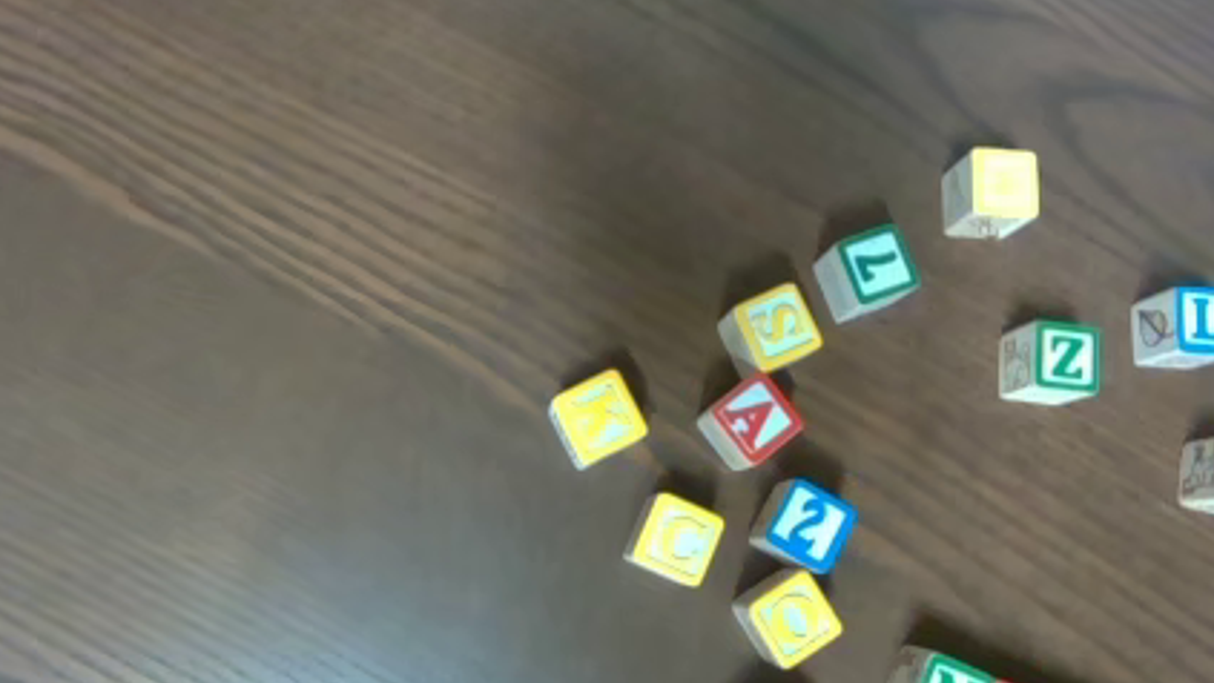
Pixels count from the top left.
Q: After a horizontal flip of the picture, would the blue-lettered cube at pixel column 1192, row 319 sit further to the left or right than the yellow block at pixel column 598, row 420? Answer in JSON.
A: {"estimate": "left"}
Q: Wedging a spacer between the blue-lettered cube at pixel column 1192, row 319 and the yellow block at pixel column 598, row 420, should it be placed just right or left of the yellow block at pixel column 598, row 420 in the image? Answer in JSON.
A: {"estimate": "right"}
